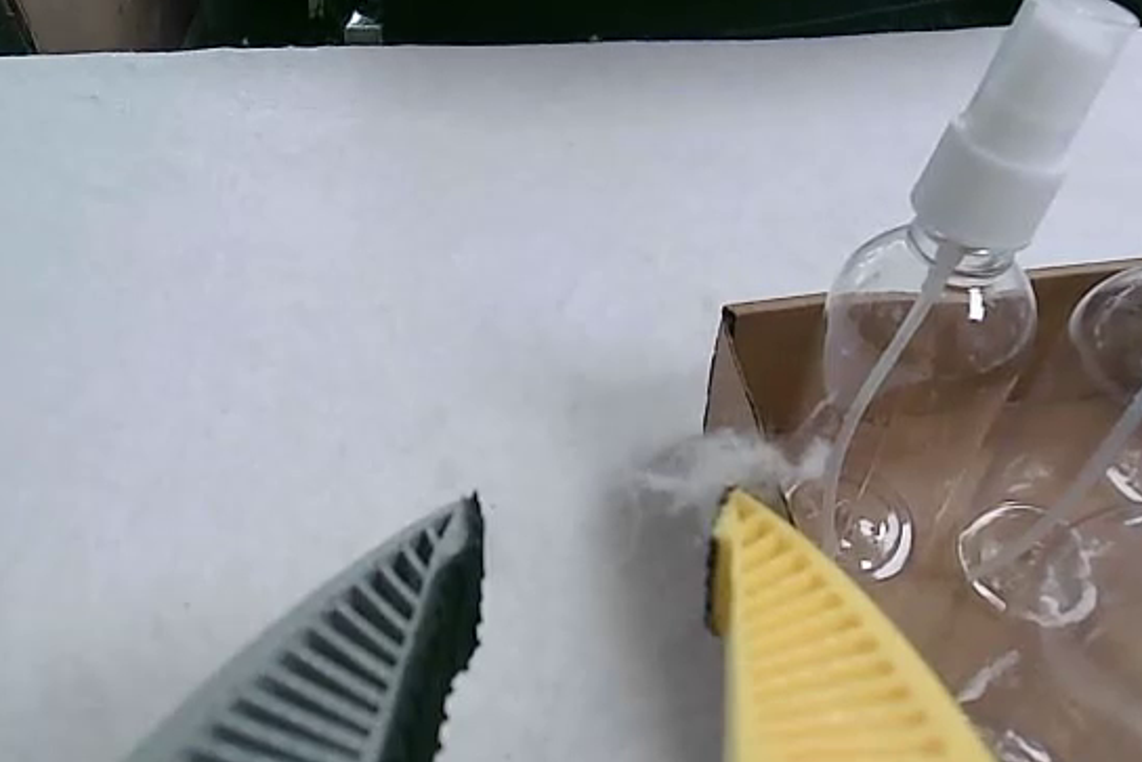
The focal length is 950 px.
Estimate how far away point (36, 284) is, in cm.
33.0
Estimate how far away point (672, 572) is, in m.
0.251
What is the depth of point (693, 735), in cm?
22.1
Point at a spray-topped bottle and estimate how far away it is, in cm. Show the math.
Location: (933, 311)
Opposite edges: (883, 233), (1034, 312)
Span in pixels = sqrt((1034 - 883)**2 + (312 - 233)**2) = 170 px
True span ~ 3.4 cm
Distance from the camera = focal length * true span / span in pixels = 950 * 3.4 / 170 = 19.0 cm
